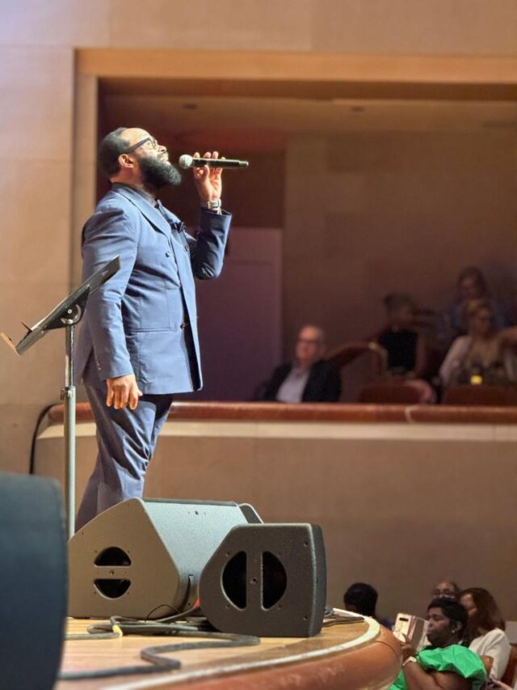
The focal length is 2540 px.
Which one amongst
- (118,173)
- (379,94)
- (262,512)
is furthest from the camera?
(379,94)

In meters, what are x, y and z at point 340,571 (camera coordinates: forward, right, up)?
(11.54, 0.37, -1.03)

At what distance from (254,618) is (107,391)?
1774 millimetres

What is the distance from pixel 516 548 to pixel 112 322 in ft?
15.8

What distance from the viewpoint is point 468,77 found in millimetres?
13341

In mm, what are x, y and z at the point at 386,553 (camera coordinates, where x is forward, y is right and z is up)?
(11595, 585, -952)

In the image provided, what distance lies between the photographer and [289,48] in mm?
13029

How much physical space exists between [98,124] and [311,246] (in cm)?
658

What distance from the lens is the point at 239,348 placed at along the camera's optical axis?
20.3m

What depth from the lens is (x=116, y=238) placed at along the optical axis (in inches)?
288

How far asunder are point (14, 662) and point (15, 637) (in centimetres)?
3

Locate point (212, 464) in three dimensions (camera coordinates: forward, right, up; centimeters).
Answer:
(1168, -21, -55)

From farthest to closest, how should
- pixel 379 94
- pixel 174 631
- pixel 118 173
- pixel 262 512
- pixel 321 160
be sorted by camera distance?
1. pixel 321 160
2. pixel 379 94
3. pixel 262 512
4. pixel 118 173
5. pixel 174 631

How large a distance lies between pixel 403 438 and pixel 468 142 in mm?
8281

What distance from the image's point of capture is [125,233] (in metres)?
7.31

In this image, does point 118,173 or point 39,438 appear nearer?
point 118,173

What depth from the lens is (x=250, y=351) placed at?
20.2m

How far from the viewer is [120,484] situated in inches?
280

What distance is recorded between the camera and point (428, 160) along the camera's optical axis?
65.1 ft

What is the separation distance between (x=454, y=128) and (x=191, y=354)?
10393mm

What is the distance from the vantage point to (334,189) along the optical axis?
2009cm

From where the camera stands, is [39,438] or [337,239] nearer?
[39,438]
